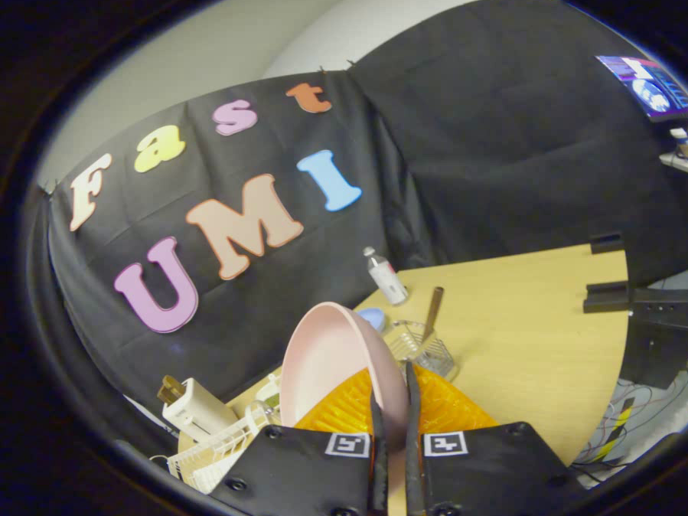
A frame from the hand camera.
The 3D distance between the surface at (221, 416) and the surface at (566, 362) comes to 26.0 in.
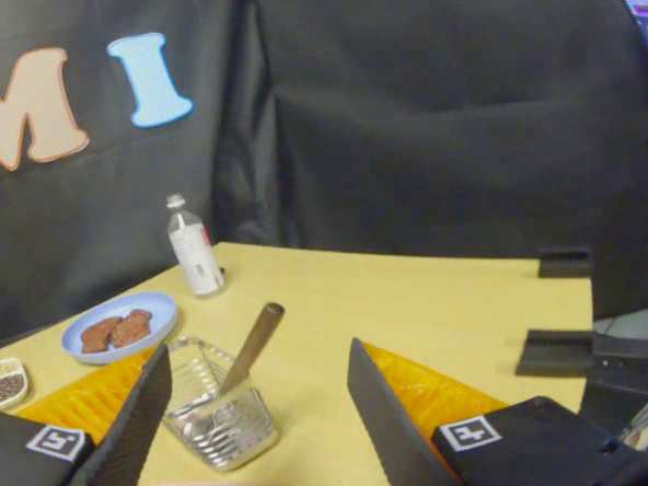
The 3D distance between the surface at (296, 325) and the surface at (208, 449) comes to 9.6 in.
